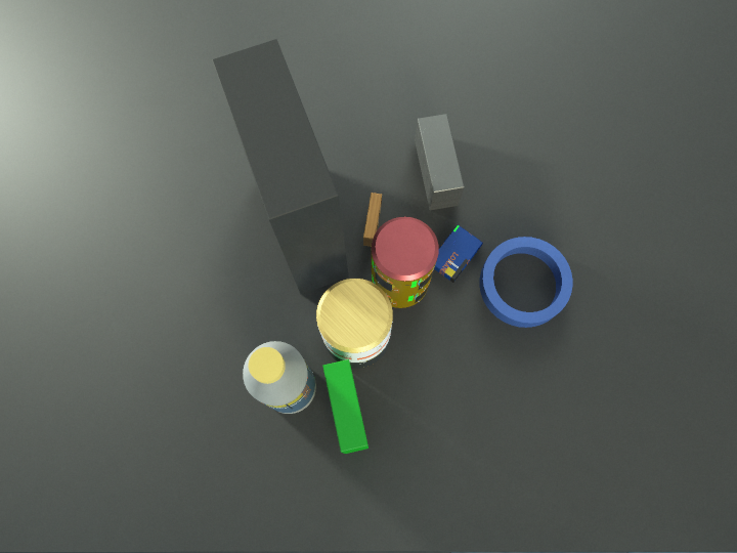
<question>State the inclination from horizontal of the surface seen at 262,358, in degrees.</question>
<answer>0 degrees</answer>
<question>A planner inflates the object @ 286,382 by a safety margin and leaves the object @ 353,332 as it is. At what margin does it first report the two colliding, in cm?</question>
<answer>3 cm</answer>
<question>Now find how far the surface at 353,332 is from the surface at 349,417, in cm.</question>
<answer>8 cm</answer>
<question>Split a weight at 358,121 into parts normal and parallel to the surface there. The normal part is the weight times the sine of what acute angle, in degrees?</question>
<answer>90 degrees</answer>
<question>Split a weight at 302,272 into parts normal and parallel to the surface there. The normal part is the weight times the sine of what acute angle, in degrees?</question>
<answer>0 degrees</answer>
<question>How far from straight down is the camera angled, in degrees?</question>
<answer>16 degrees</answer>
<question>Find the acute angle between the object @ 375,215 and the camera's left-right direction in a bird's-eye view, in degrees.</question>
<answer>81 degrees</answer>
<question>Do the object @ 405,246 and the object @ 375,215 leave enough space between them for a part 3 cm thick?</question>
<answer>No</answer>
